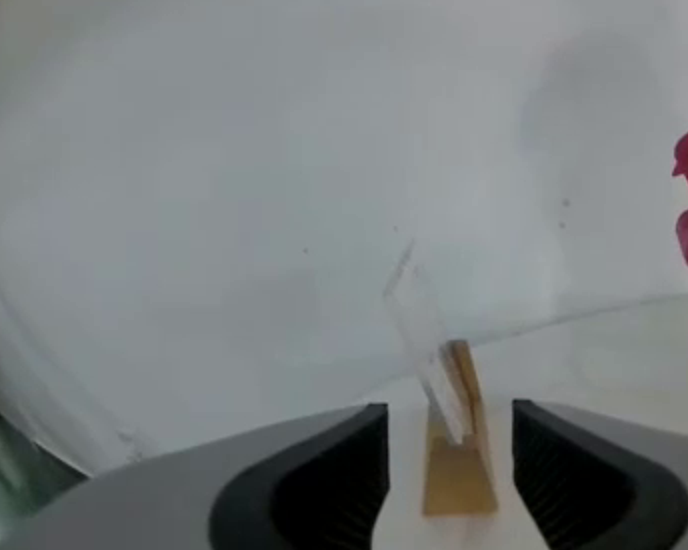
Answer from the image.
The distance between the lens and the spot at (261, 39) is 32 centimetres.
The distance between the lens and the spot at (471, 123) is 29 centimetres.
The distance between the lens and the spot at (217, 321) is 47 centimetres.
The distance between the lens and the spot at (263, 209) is 39 centimetres.
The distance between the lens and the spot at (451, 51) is 27 centimetres.
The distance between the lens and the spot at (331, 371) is 43 centimetres.
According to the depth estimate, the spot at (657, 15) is 16 centimetres from the camera.
